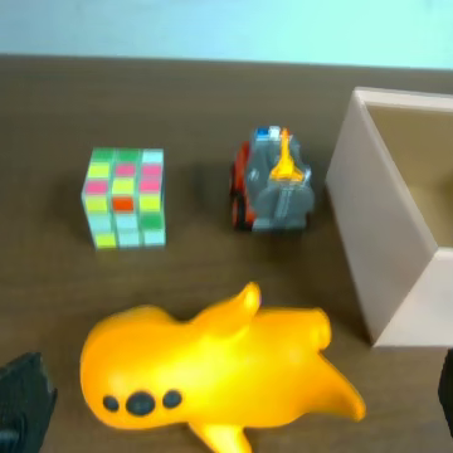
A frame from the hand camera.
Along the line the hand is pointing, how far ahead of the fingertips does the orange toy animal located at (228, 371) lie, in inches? Moving straight along its axis, the tool tip reaches the level of the orange toy animal located at (228, 371) after 3.1 inches.
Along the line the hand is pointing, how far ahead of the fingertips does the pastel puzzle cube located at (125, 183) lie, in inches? Moving straight along its axis, the tool tip reaches the level of the pastel puzzle cube located at (125, 183) after 7.8 inches.
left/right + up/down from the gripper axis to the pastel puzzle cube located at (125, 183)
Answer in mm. To center the pastel puzzle cube located at (125, 183) on the tool axis, the gripper moves 88 millimeters to the left and 25 millimeters down.
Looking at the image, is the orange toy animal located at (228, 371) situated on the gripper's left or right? With the gripper as reference, the orange toy animal located at (228, 371) sits to the left.
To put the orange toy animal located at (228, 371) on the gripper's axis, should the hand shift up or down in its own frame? In the gripper frame, the vertical direction toward the orange toy animal located at (228, 371) is down.
